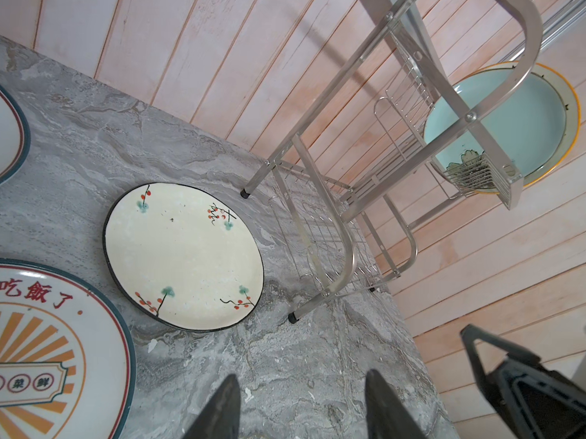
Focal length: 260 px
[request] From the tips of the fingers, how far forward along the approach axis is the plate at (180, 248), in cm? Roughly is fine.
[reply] 23 cm.
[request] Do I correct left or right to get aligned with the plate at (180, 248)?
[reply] Left.
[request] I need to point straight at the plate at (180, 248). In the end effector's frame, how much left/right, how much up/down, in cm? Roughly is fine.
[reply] 15 cm left; 7 cm down.
